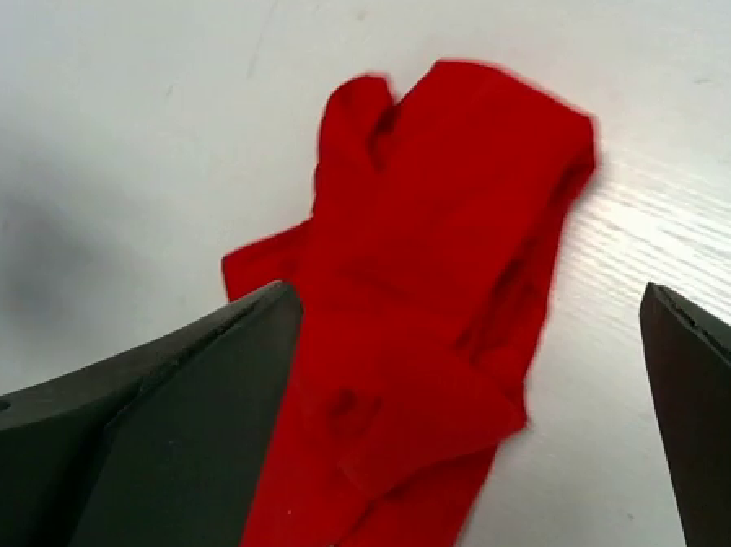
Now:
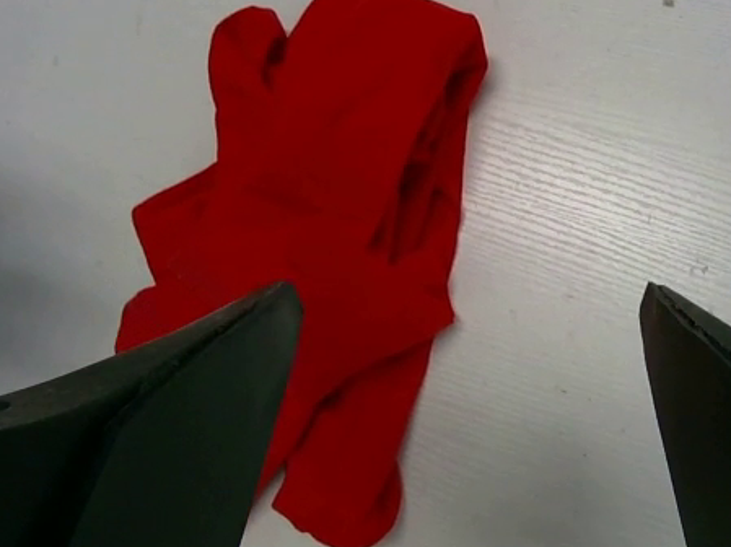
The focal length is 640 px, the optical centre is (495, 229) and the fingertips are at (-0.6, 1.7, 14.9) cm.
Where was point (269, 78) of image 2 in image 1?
[375, 148]
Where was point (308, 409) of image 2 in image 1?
[369, 499]
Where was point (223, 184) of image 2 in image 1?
[316, 250]
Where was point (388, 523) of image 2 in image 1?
out of view
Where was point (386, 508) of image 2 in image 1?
out of view
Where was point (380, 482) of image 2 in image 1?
out of view
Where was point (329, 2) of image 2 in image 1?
[446, 79]
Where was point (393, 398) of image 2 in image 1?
[453, 496]
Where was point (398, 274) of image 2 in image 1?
[476, 370]
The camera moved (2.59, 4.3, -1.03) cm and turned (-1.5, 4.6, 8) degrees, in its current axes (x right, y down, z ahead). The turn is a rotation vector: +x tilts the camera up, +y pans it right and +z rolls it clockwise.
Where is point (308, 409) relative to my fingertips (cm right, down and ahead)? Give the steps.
In image 1: (369, 499)
Lens distortion: small
With the camera's turn undone = (369, 499) rotated by (1.5, -4.6, -8) degrees = (355, 502)
Disparity in y = 502 - 409 = 93 px
Pixels from centre = 502 - 229 = 273 px
Depth = (focal length * move down - pixels from centre * move ahead) / disparity = (640 * 4.3 - 273 * (-1.03)) / 93 = (2752 - (-281.19)) / 93 = 3033.19 / 93 = 32.6 cm
Right of the camera = (x - centre x) * depth / focal length = (308 - 495) * 32.6 / 640 = -9.5 cm
Down from the camera = (y - centre y) * depth / focal length = (409 - 229) * 32.6 / 640 = 9.2 cm
From the fingertips = (right, down, depth) - fingertips = (-9.5, 9.2, 32.6) - (-0.6, 1.7, 14.9) = (-8.9, 7.5, 17.7) cm
If I closed now, would that point be between the fingertips? no
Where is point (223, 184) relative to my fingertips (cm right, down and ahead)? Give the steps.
In image 1: (316, 250)
Lens distortion: small
With the camera's turn undone = (316, 250) rotated by (1.5, -4.6, -8) degrees = (263, 263)
Disparity in y = 263 - 184 = 79 px
Pixels from centre = 263 - 229 = 34 px
Depth = (focal length * move down - pixels from centre * move ahead) / disparity = (640 * 4.3 - 34 * (-1.03)) / 79 = (2752 - (-35.02)) / 79 = 2787.02 / 79 = 35.3 cm
Right of the camera = (x - centre x) * depth / focal length = (223 - 495) * 35.3 / 640 = -15.0 cm
Down from the camera = (y - centre y) * depth / focal length = (184 - 229) * 35.3 / 640 = -2.5 cm
From the fingertips = (right, down, depth) - fingertips = (-15.0, -2.5, 35.3) - (-0.6, 1.7, 14.9) = (-14.4, -4.2, 20.4) cm
If I closed now, would that point be between the fingertips? no
